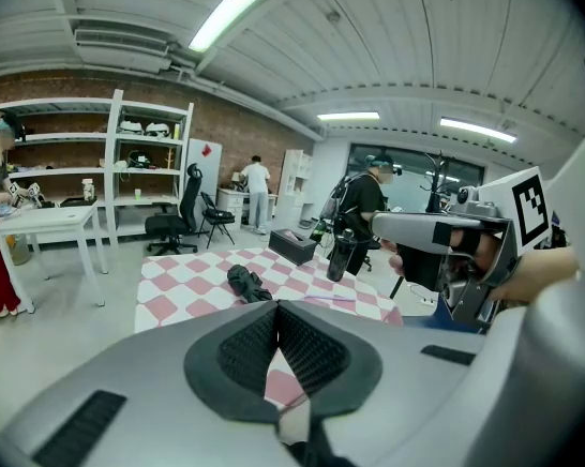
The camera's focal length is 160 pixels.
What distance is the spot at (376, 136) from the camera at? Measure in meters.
3.738 m
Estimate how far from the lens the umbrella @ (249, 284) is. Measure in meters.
0.492 m
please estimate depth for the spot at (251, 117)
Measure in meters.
3.000 m
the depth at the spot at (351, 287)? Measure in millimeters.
667 mm
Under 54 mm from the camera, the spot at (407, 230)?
no
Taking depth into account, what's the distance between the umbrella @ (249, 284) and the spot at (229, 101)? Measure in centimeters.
365.9 cm
